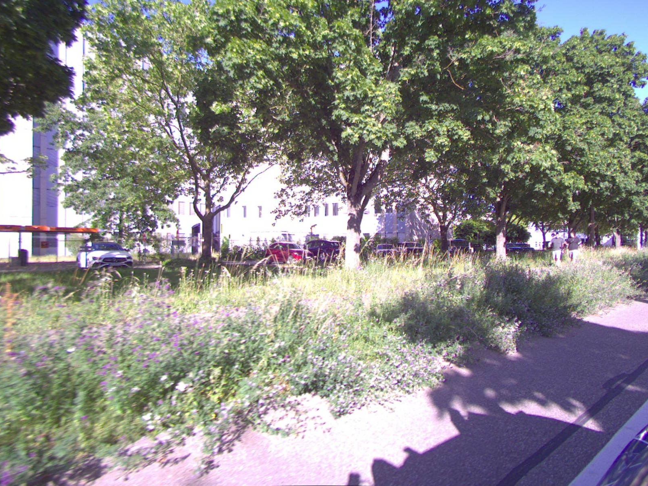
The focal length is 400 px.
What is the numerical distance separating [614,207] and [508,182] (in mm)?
21987

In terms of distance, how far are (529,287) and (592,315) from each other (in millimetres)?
1934

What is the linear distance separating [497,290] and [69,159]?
33.3m

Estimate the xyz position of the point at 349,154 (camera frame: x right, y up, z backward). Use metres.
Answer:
(0.96, 3.23, -15.25)

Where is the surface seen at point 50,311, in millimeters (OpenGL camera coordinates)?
(-4248, -1015, -6239)

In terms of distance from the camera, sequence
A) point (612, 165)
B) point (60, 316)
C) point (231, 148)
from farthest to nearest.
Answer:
point (612, 165) > point (231, 148) > point (60, 316)

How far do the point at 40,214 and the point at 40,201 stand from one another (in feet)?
4.31

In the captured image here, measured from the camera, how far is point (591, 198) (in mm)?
27065

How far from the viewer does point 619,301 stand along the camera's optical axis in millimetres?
9592

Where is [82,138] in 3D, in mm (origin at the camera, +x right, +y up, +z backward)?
(-18899, 7845, -31331)

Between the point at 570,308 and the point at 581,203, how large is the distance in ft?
73.0

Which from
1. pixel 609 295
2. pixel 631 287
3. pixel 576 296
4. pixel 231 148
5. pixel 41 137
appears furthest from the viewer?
pixel 41 137

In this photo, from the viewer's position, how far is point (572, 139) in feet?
52.0

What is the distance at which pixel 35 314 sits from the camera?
6364 millimetres

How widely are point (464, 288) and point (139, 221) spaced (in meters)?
30.6

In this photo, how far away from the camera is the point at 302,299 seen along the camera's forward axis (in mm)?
8968

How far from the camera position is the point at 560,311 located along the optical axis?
7.06 m

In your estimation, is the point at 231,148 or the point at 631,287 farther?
the point at 231,148

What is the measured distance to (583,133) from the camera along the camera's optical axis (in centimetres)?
1652

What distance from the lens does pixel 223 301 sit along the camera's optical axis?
7888 mm

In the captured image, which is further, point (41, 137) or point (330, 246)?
point (41, 137)

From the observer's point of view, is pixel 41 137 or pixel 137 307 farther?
pixel 41 137

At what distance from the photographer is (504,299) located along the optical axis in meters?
6.61
